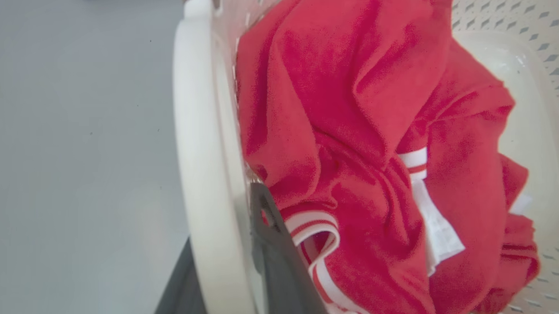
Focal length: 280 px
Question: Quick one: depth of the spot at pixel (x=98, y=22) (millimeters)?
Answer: 207 mm.

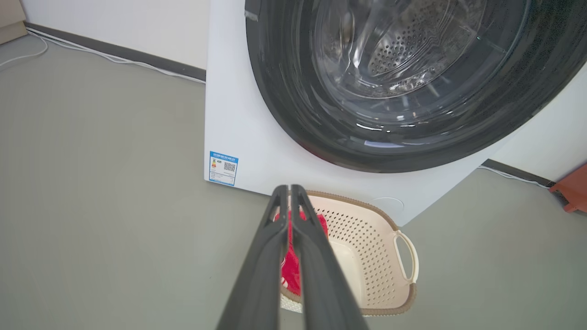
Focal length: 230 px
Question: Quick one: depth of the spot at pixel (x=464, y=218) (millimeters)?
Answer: 812 mm.

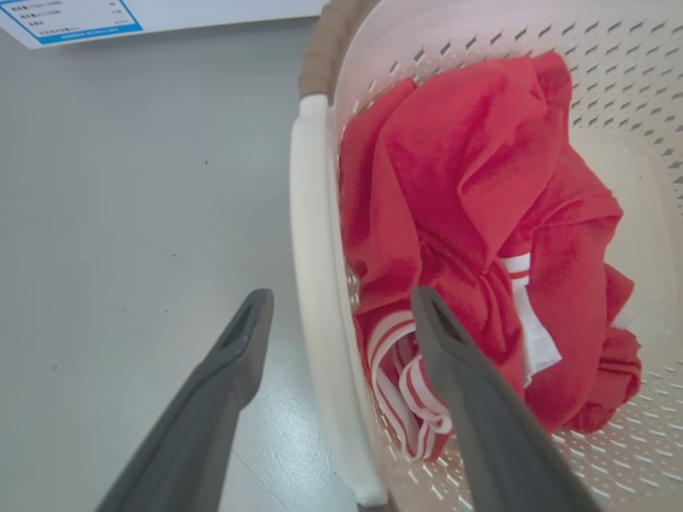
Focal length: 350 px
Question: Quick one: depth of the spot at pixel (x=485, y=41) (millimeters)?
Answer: 150 mm.

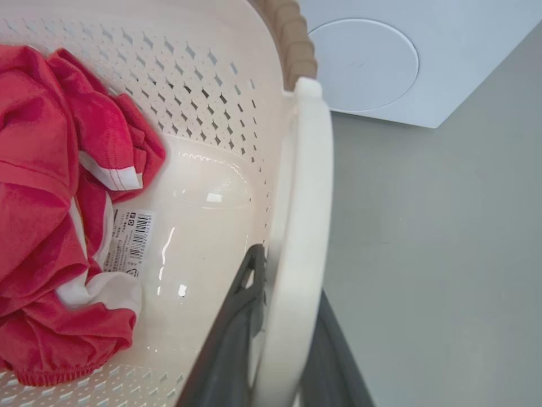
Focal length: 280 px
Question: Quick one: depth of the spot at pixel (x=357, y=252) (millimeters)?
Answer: 211 mm.

